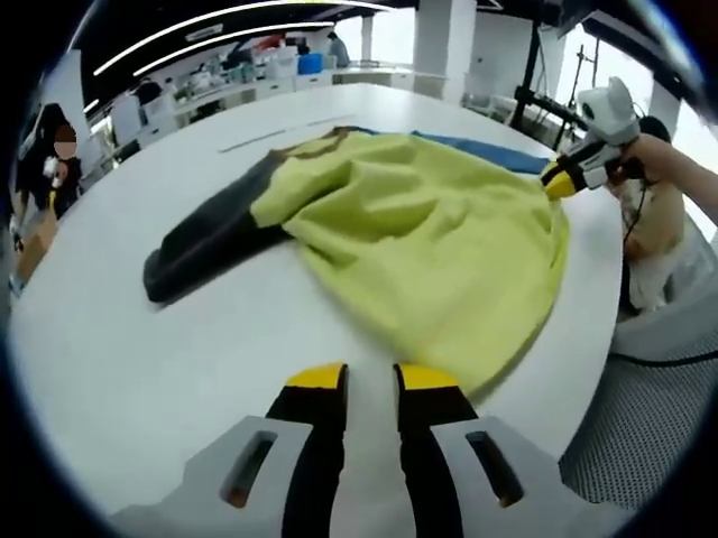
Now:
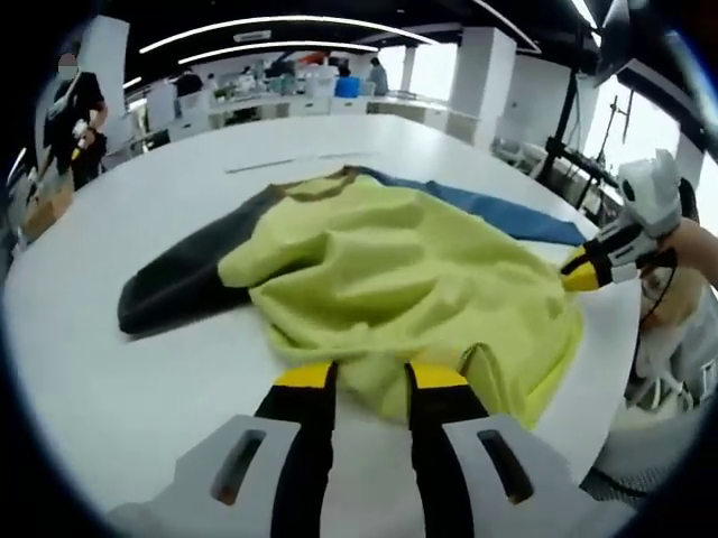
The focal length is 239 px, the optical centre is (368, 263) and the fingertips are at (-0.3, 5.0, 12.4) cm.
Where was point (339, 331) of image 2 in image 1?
[370, 242]
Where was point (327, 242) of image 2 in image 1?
[351, 168]
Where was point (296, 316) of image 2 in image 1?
[333, 233]
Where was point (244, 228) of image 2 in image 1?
[256, 186]
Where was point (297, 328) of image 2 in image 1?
[335, 244]
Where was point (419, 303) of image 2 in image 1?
[427, 218]
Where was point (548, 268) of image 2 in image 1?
[530, 184]
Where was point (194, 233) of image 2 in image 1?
[210, 199]
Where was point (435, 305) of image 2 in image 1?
[442, 217]
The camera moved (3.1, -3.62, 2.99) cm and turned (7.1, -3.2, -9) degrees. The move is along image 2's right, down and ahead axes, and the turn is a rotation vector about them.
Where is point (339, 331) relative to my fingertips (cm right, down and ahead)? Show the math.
In image 1: (370, 242)
Lens distortion: small
With the camera's turn undone = (370, 242) rotated by (-7.1, 3.2, 9) degrees = (384, 273)
Disparity in y = 273 - 331 = -58 px
Pixels from centre = 273 - 263 = 10 px
Depth = (focal length × move down - pixels from centre × move ahead) / disparity = (239 × (-3.62) - 10 × 2.99) / (-58) = (-865.18 - 29.9) / (-58) = -895.08 / (-58) = 15.4 cm
Right of the camera = (x - centre x) × depth / focal length = (339 - 368) × 15.4 / 239 = -1.9 cm
Down from the camera = (y - centre y) × depth / focal length = (331 - 263) × 15.4 / 239 = 4.4 cm
Offset = (right, down, depth) - fingertips = (-1.9, 4.4, 15.4) - (-0.3, 5.0, 12.4) = (-1.6, -0.6, 3.0) cm
Between the fingers? no
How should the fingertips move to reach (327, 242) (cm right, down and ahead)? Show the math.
In image 1: (351, 168)
Lens distortion: small
With the camera's turn undone = (351, 168) rotated by (-7.1, 3.2, 9) degrees = (377, 200)
Disparity in x = 377 - 327 = 50 px
Pixels from centre = 377 - 368 = 9 px
Depth = (focal length × move right - pixels from centre × move ahead) / disparity = (239 × 3.1 - 9 × 2.99) / 50 = (740.9 - 26.91) / 50 = 713.99 / 50 = 14.3 cm
Right of the camera = (x - centre x) × depth / focal length = (327 - 368) × 14.3 / 239 = -2.5 cm
Down from the camera = (y - centre y) × depth / focal length = (242 - 263) × 14.3 / 239 = -1.3 cm
Offset = (right, down, depth) - fingertips = (-2.5, -1.3, 14.3) - (-0.3, 5.0, 12.4) = (-2.2, -6.3, 1.9) cm
Between the fingers? no
